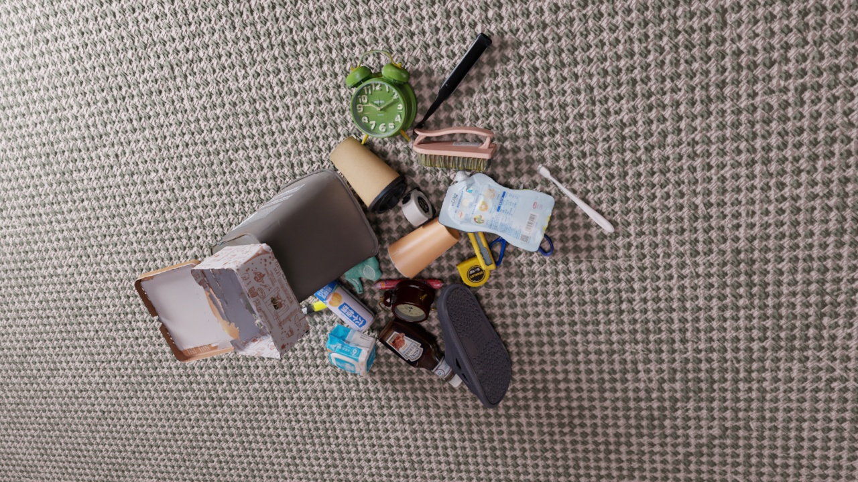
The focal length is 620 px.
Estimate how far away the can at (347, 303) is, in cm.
127.2
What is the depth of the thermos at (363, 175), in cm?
113.1
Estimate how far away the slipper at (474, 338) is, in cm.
122.1
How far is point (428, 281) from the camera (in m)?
1.23
